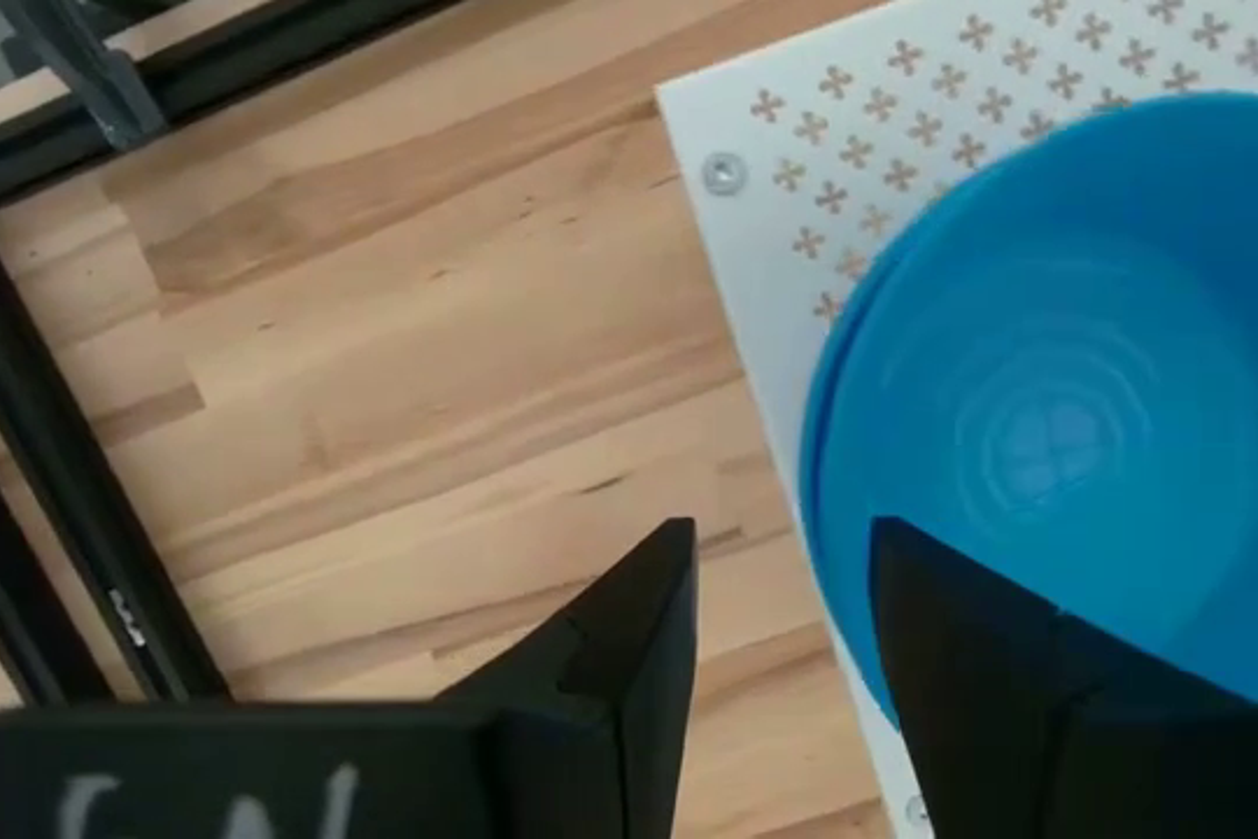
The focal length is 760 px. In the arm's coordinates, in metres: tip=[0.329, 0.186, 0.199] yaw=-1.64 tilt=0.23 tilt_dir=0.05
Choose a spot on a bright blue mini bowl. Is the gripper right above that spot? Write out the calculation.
Bright blue mini bowl: pixel (1135, 392)
Where the gripper would land: (770, 468)
Error right in the image ≈ 0.080 m
Error up in the image ≈ 0.020 m
Image right, in the arm's axes = (cos(yaw), sin(yaw)) = (cos(-1.64), sin(-1.64)) = (-0.069, -0.998)
Image up, in the arm's axes = (-sin(yaw), cos(yaw)) = (0.998, -0.069)
Move = error right · image right + error up · image up = 0.080 · (-0.069, -0.998) + 0.020 · (0.998, -0.069) = (0.014, -0.081) m
Goal = tip + move = (0.329, 0.186) + (0.014, -0.081) = (0.343, 0.105) m
Distance to move = √(0.014² + (-0.081)²) = 0.082 m
Lined up (within 0.02 m)? 0.082 ≥ 0.02, so no
